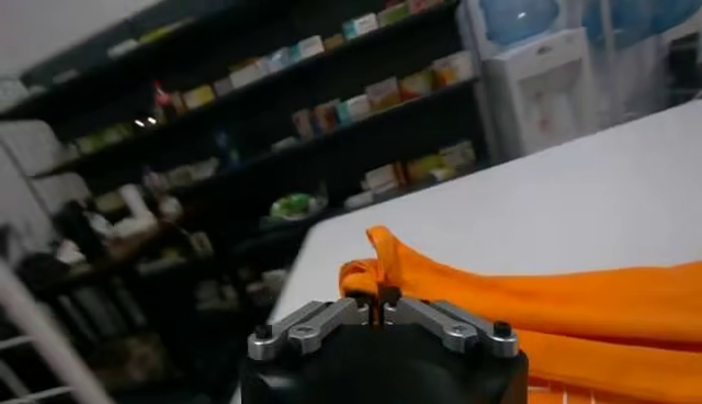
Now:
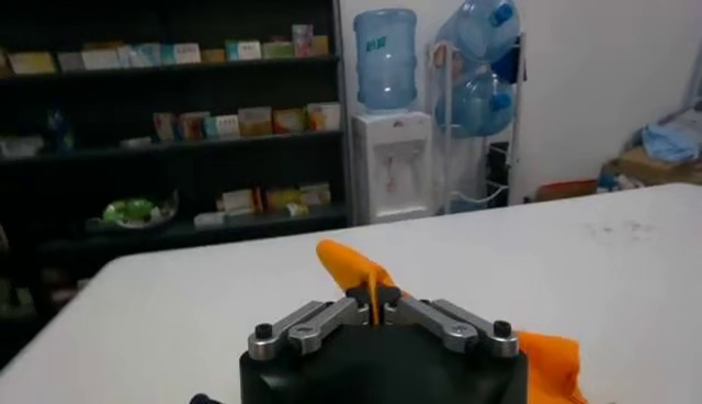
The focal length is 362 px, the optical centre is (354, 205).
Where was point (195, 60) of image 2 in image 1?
[319, 51]
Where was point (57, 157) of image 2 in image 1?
[228, 172]
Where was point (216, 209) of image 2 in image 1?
[362, 189]
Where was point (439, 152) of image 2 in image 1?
[595, 73]
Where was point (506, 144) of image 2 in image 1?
[695, 35]
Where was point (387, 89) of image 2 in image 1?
[522, 15]
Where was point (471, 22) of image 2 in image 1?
out of view
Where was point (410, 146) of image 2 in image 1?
[562, 71]
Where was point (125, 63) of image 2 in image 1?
[264, 72]
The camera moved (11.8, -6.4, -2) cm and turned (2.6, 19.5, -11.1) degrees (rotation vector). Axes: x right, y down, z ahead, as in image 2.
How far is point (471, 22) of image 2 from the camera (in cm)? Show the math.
Same point in image 1: out of view, so can't triangulate
Depth ~ 144.9 cm
